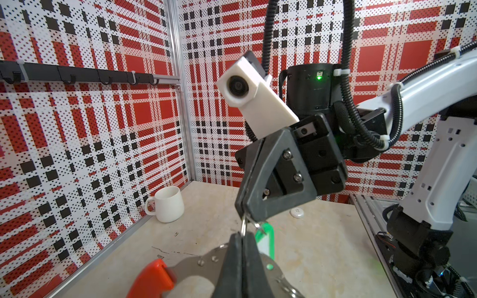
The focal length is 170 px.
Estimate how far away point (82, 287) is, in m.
0.39
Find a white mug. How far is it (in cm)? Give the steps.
Pixel: (168, 197)
Edges: (145, 211), (182, 200)
Span in pixels = sqrt((182 - 145)^2 + (211 - 200)^2) = 39 px
Real span ≈ 14.1 cm
Depth = focal length * real span / span in pixels = 170 * 14.1 / 39 = 61.5 cm
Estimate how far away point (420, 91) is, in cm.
23.2
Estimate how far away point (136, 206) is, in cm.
62.9
